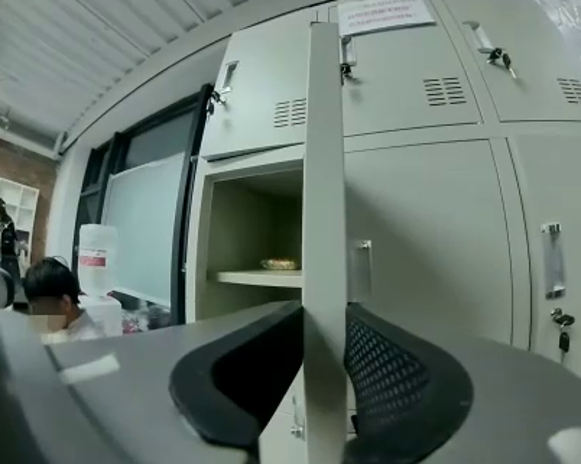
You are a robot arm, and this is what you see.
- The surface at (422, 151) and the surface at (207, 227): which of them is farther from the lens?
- Probably the surface at (207, 227).
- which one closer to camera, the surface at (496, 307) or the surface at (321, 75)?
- The surface at (321, 75).
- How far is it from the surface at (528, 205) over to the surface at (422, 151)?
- Close to 18.7 cm.
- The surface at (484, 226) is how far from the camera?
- About 23.7 cm.
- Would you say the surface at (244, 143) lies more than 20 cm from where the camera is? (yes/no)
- Yes.
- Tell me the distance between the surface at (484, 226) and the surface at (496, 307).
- It's about 11.9 cm.
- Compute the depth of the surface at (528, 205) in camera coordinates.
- It's roughly 20.6 cm from the lens.
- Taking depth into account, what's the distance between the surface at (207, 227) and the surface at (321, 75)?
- ~42.7 cm
